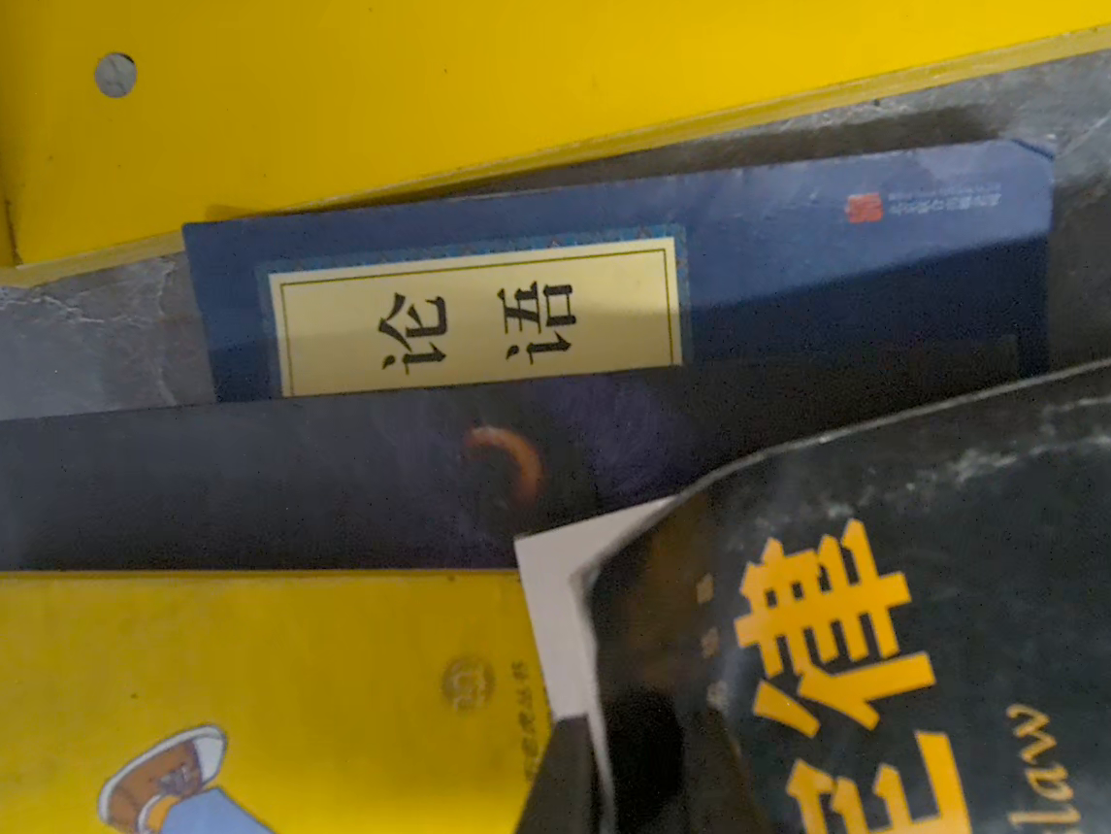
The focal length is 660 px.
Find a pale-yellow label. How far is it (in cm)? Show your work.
Pixel: (551, 310)
Endpoints: (278, 338), (679, 300)
Size in the image = √((679 - 278)² + (338 - 300)²) = 403 px
Actual size ≈ 8.7 cm
Distance = focal length · actual size / size in the image = 660 · 8.7 / 403 = 14.2 cm
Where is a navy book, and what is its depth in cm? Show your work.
Pixel: (868, 253)
Endpoints: (194, 286), (1045, 255)
Size in the image = √((1045 - 194)² + (286 - 255)²) = 852 px
Actual size ≈ 17.7 cm
Distance = focal length · actual size / size in the image = 660 · 17.7 / 852 = 13.7 cm
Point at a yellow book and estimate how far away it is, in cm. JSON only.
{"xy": [182, 775], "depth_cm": 10.6}
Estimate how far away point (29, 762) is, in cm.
10.5
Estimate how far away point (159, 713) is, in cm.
10.6
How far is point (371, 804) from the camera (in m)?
0.11
